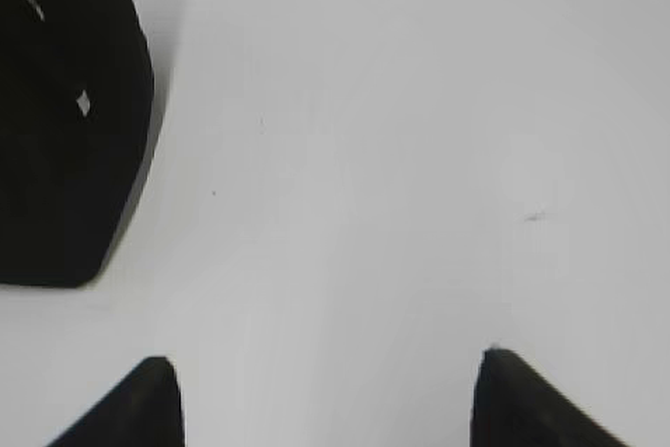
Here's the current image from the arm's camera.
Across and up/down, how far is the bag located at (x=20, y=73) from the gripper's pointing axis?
left 5.3 in and up 0.9 in
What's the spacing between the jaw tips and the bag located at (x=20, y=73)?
10.2 in
